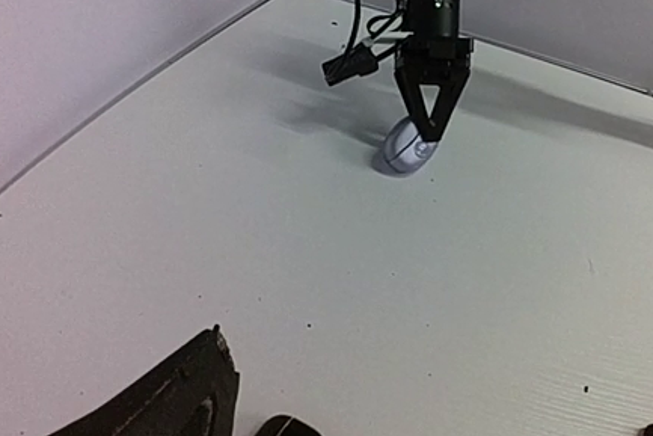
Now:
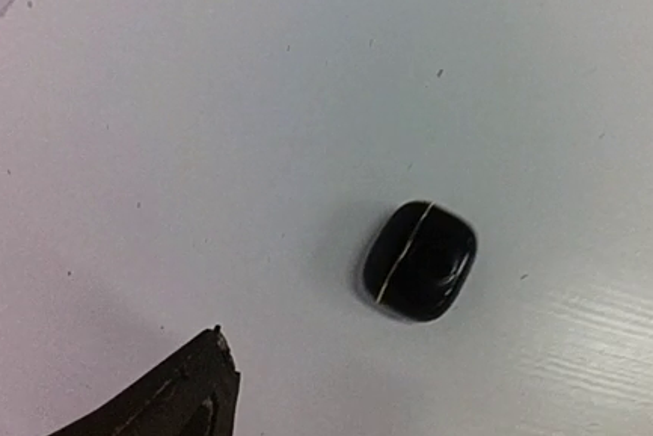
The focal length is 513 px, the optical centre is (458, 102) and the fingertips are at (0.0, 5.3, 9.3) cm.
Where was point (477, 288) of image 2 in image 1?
out of view
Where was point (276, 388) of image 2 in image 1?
out of view
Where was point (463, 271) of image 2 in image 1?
out of view
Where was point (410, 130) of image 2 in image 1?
[284, 365]
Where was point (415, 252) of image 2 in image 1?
out of view
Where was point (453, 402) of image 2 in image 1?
out of view
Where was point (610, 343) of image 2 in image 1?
out of view
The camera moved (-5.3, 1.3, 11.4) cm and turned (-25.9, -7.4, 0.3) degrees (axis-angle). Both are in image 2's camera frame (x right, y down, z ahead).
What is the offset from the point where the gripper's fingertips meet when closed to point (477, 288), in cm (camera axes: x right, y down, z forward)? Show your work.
Same point in image 1: out of view, so can't triangulate
Estimated depth ≈ 23.5 cm
Right of the camera ≈ 0.9 cm
Down from the camera ≈ 8.9 cm
From the fingertips = (right, down, depth) - fingertips = (0.9, 8.9, 23.5) - (0.0, 5.3, 9.3) = (0.9, 3.6, 14.2) cm
Would the fingertips close on that exact spot? no
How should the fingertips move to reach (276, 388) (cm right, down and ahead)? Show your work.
Same point in image 1: out of view, so can't triangulate
Estimated depth ≈ 20.2 cm
Right of the camera ≈ -8.4 cm
Down from the camera ≈ 13.2 cm
From the fingertips = (right, down, depth) - fingertips = (-8.4, 13.2, 20.2) - (0.0, 5.3, 9.3) = (-8.4, 7.9, 10.9) cm
Would the fingertips close on that exact spot? no
